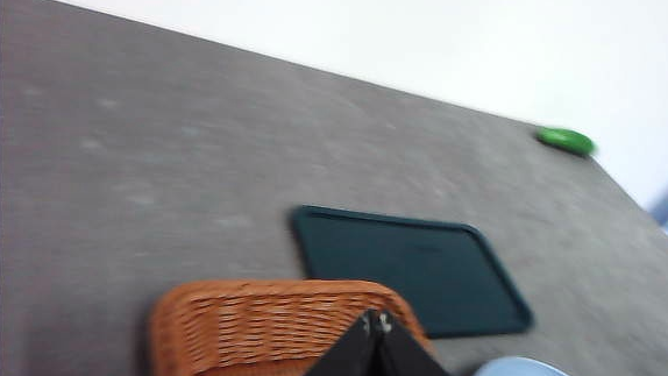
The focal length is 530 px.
The estimated depth of the basket @ x=253, y=342 from the camera is 37.6 cm.
From the hand's current position, the basket @ x=253, y=342 is to the left.
In gripper coordinates, the vertical delta from the gripper's pointing axis to the basket @ x=253, y=342 is 14.1 cm down.
